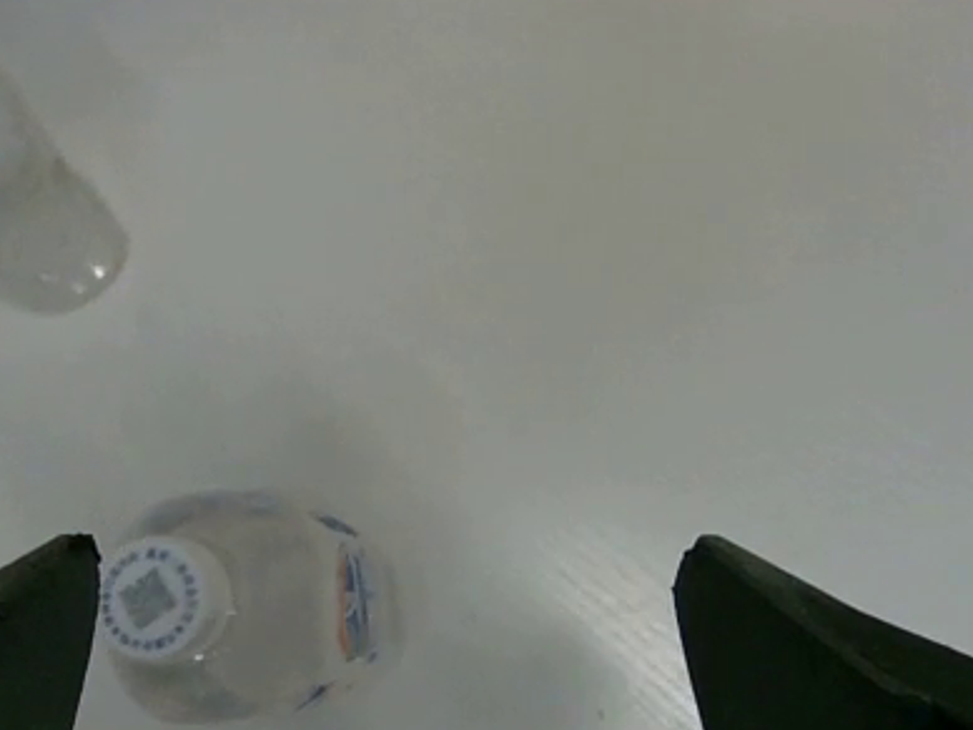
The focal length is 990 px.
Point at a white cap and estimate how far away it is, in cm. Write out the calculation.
Pixel: (166, 585)
Opposite edges: (165, 538), (165, 661)
Span in pixels = 661 − 538 = 123 px
Actual span ≈ 2.9 cm
Depth = focal length × actual span / span in pixels = 990 × 2.9 / 123 = 23.3 cm
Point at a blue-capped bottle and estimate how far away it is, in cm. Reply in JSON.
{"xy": [249, 605], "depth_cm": 25.1}
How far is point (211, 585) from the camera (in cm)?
23.7
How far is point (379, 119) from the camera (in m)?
0.469
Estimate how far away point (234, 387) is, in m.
0.450
